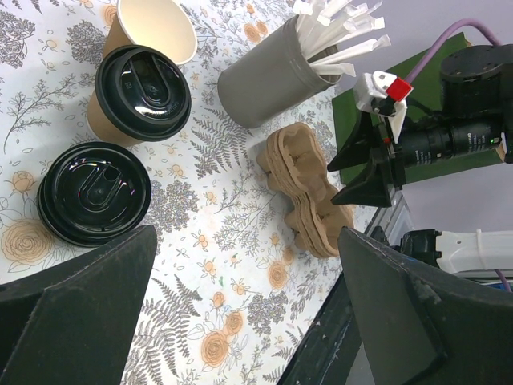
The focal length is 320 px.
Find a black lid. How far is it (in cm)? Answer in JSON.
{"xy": [94, 190], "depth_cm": 28.9}
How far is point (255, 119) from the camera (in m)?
0.49
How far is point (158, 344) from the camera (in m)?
0.34
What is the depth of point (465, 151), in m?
0.37
